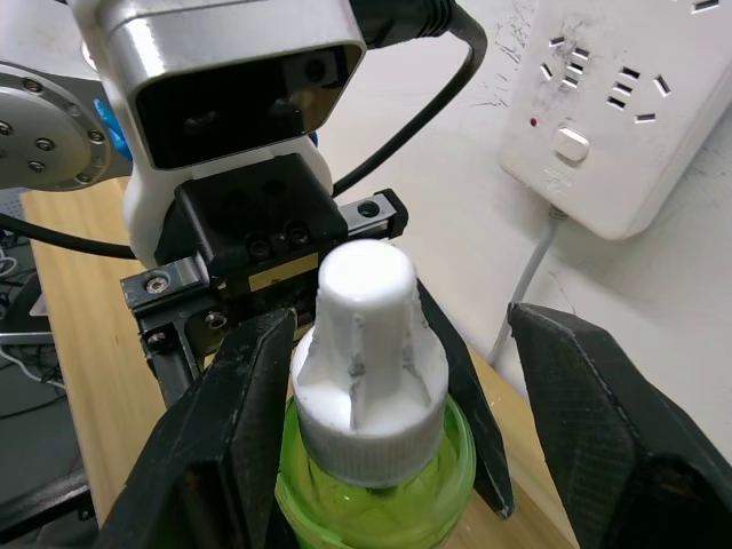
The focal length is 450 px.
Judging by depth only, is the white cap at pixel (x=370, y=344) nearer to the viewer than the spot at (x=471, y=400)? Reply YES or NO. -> YES
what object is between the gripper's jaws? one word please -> bottle
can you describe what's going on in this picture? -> a green bottle with a white cap sits between black gripper jaws, with a white and silver robot part with a dark glossy front right behind it. there's a light wooden surface underneath and a white power strip with a switch at the upper right. some black cables and a dark grey floor show at the left.
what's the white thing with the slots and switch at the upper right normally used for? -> plugging in electrical devices
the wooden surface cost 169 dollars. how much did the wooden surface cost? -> it cost 169 dollars.
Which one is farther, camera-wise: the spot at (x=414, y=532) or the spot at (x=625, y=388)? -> spot at (x=414, y=532)
